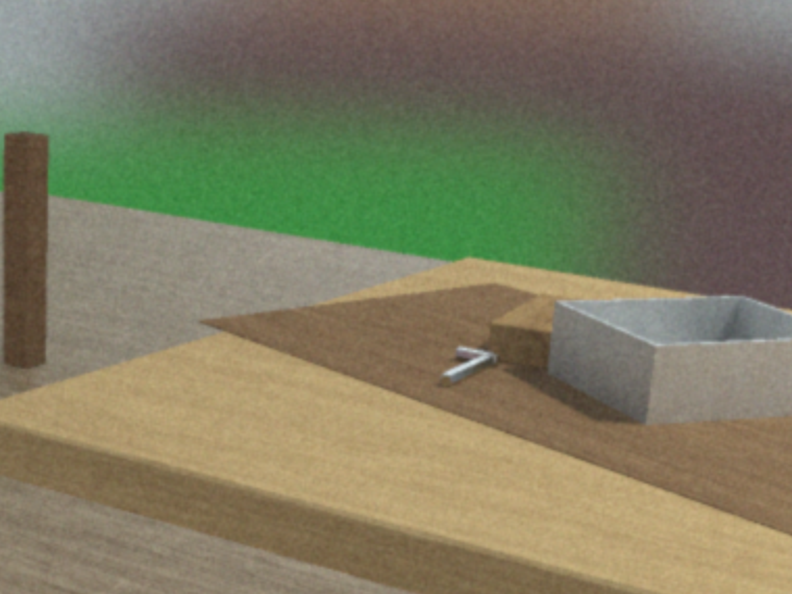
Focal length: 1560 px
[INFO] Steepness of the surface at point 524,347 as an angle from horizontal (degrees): 90
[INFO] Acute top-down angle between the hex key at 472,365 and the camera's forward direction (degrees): 27
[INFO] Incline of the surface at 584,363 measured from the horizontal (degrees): 90
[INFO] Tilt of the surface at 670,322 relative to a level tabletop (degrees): 90
